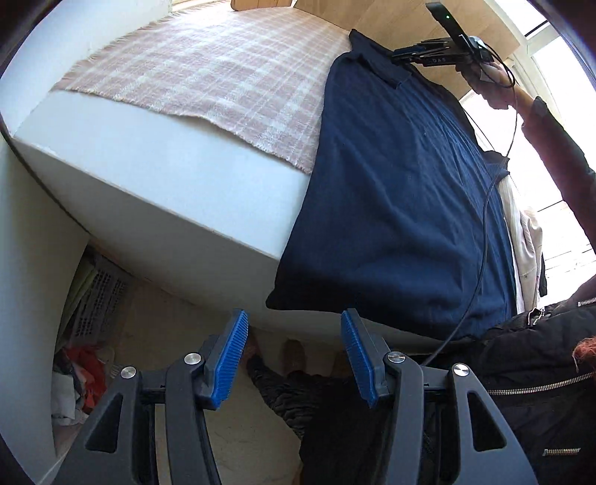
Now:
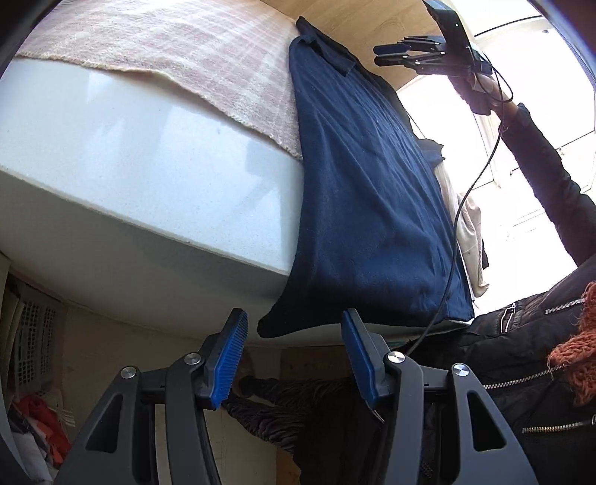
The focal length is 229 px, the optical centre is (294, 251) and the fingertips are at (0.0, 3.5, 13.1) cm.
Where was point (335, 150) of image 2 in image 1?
[348, 166]
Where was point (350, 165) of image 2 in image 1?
[361, 179]
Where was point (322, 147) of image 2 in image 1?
[329, 164]
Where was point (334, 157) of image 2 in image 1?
[345, 172]
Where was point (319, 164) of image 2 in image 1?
[322, 179]
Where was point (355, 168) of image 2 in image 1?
[367, 182]
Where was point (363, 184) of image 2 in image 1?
[372, 195]
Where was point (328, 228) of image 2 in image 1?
[319, 231]
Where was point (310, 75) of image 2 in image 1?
[346, 94]
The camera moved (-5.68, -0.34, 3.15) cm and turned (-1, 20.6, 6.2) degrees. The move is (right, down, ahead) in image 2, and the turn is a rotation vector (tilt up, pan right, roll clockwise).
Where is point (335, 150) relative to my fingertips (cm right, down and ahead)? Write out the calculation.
Match in image 1: (348, 166)
Lens distortion: small
Without the rotation = (348, 166) rotated by (1, -20.6, -6.2) degrees = (255, 162)
Shift in x = 255 − 335 = -80 px
Pixels from centre = 255 − 294 = -39 px
Depth = (focal length × move right − pixels from centre × move ahead) ÷ shift = (229 × (-5.68) − (-39) × 3.15) ÷ (-80) = (-1300.72 − (-122.85)) ÷ (-80) = -1177.87 ÷ (-80) = 14.7 cm
Right of the camera ≈ 2.9 cm
Down from the camera ≈ -7.1 cm
From the fingertips = (right, down, depth) − fingertips = (2.9, -7.1, 14.7) − (0.0, 3.5, 13.1) = (2.9, -10.6, 1.6) cm
Between the fingers? no
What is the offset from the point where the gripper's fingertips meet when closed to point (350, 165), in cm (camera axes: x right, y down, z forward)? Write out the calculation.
Match in image 1: (361, 179)
Lens distortion: small
Without the rotation = (361, 179) rotated by (1, -20.6, -6.2) degrees = (269, 175)
Shift in x = 269 − 350 = -81 px
Pixels from centre = 269 − 294 = -25 px
Depth = (focal length × move right − pixels from centre × move ahead) ÷ shift = (229 × (-5.68) − (-25) × 3.15) ÷ (-81) = (-1300.72 − (-78.75)) ÷ (-81) = -1221.97 ÷ (-81) = 15.1 cm
Right of the camera ≈ 3.9 cm
Down from the camera ≈ -6.1 cm
From the fingertips = (right, down, depth) − fingertips = (3.9, -6.1, 15.1) − (0.0, 3.5, 13.1) = (3.9, -9.6, 2.0) cm
Between the fingers? no
